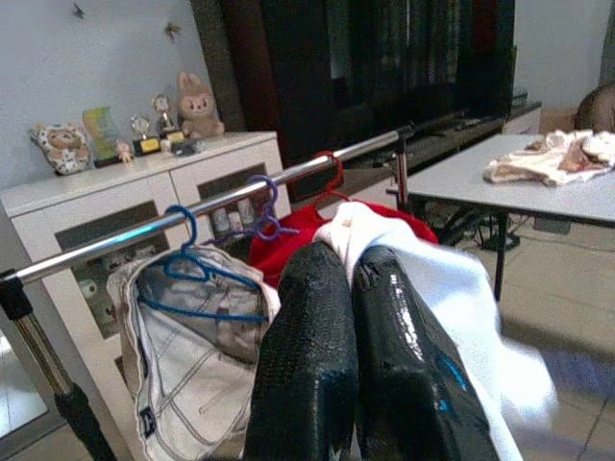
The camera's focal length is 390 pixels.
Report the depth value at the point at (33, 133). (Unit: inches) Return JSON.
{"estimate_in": 46.3}
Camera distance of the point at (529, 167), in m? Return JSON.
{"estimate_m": 0.973}
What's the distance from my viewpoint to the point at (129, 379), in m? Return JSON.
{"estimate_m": 0.575}
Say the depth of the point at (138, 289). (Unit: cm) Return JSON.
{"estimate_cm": 60.2}
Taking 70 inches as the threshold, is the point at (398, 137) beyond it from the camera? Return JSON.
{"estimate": false}
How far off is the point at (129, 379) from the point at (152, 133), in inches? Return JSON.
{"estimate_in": 40.6}
